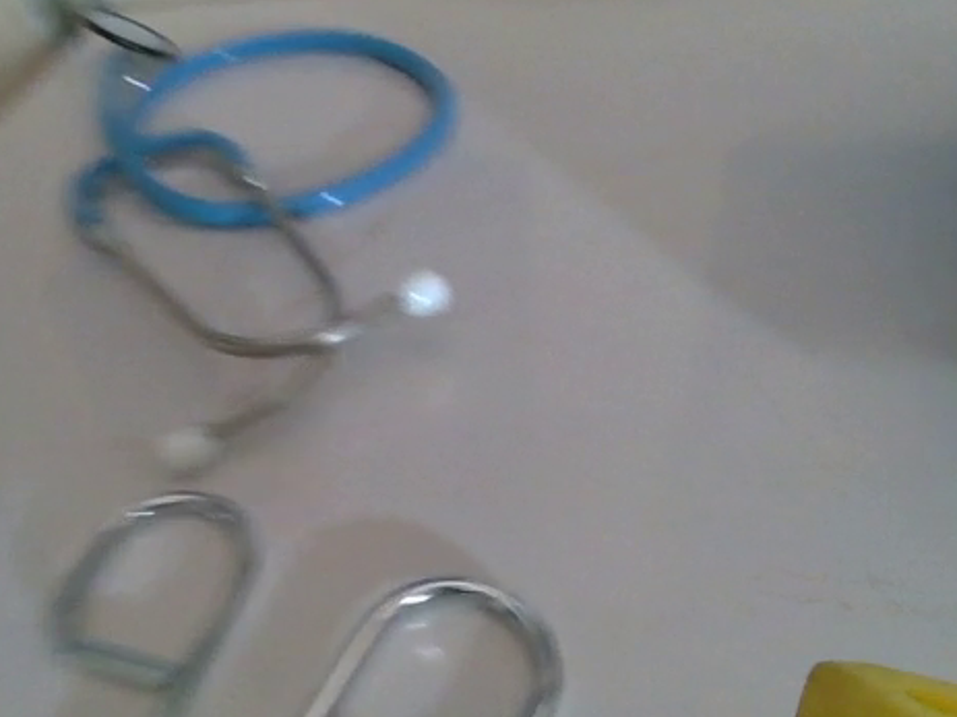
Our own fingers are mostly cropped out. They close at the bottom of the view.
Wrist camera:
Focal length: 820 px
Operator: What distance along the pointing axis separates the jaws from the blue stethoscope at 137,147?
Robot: 27.2 cm
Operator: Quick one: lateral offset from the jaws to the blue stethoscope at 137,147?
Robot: left: 9.8 cm
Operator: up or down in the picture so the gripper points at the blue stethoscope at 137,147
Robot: up
